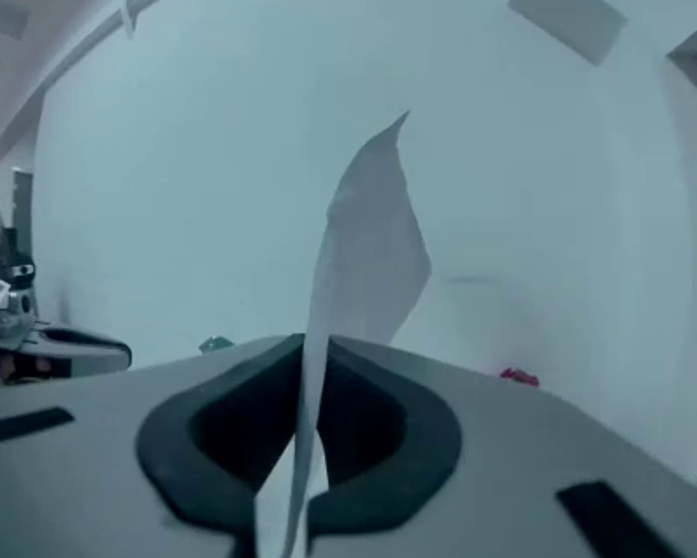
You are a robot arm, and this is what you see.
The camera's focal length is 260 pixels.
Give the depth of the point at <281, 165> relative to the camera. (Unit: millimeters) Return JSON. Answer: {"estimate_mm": 539}
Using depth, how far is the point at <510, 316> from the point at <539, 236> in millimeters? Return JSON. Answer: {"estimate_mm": 163}
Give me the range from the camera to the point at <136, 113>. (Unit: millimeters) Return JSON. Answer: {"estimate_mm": 605}
